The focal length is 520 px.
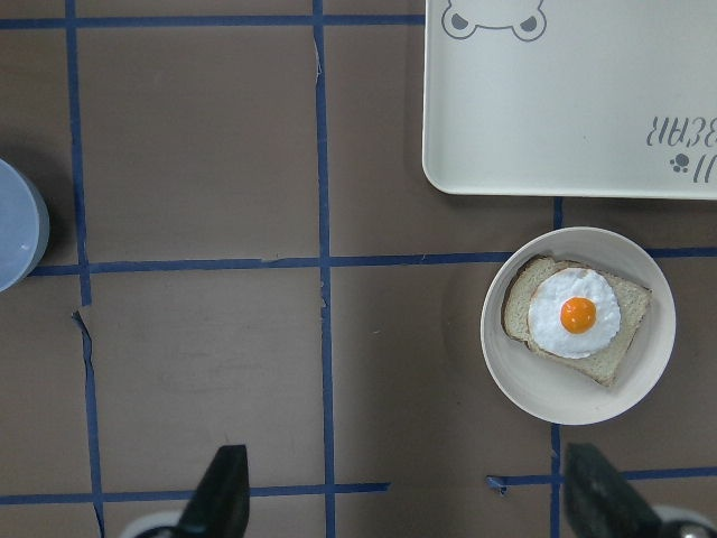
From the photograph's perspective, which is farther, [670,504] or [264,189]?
[670,504]

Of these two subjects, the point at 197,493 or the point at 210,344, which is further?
the point at 210,344

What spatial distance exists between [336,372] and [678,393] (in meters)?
0.365

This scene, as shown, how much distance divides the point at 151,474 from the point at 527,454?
0.393 meters

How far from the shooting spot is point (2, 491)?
532mm

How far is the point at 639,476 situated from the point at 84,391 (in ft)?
1.934

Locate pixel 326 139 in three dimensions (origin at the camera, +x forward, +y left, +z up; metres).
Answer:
(0.520, 0.035, 0.132)

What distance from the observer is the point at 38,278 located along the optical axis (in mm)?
519

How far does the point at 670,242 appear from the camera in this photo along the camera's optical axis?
1.777ft

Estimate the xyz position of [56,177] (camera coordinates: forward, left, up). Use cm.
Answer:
(51.3, 30.2, 9.3)

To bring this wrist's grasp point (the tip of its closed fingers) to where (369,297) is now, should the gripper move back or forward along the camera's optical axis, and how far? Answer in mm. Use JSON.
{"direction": "forward", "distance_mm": 373}

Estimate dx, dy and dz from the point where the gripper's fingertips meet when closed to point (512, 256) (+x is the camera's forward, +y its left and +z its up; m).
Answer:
(0.346, -0.135, 0.072)

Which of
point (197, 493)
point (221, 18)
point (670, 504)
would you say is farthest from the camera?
point (670, 504)

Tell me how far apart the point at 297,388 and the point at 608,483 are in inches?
17.28

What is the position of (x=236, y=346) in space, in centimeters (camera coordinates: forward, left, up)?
(53.1, 12.7, -7.7)

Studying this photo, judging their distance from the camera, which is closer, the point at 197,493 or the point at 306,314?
the point at 197,493

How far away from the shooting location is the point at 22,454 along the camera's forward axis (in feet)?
1.738

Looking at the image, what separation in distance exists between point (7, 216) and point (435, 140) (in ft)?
1.387

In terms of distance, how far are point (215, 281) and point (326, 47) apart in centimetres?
25.8

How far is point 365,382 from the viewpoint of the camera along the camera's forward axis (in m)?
0.539

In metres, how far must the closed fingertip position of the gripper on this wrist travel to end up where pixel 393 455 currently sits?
0.408

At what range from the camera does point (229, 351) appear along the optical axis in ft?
1.742

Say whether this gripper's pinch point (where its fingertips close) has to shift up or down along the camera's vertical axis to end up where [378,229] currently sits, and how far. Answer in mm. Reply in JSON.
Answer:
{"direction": "up", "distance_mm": 100}

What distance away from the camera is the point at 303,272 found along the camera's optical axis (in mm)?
529

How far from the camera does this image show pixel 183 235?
0.522m

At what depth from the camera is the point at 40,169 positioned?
512mm

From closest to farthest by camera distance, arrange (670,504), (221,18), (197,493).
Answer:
(197,493)
(221,18)
(670,504)
